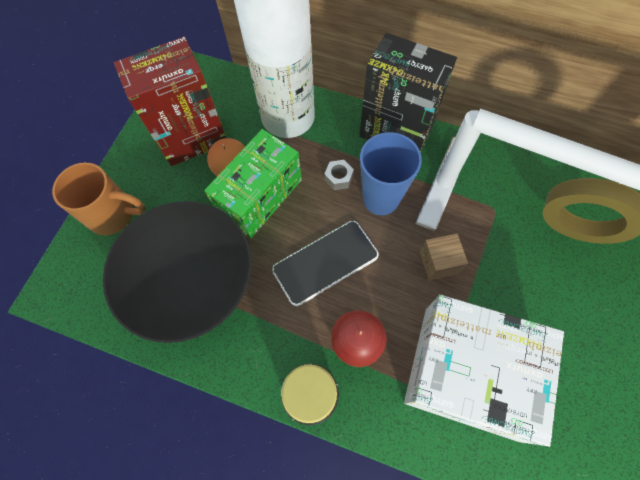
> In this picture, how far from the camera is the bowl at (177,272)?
It's roughly 62.5 centimeters from the lens.
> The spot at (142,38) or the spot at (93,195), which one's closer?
Going with the spot at (93,195).
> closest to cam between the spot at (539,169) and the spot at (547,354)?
The spot at (547,354) is closest.
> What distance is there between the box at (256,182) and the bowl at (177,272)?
Estimated: 17.3 centimeters.
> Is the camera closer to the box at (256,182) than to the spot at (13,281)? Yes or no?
yes
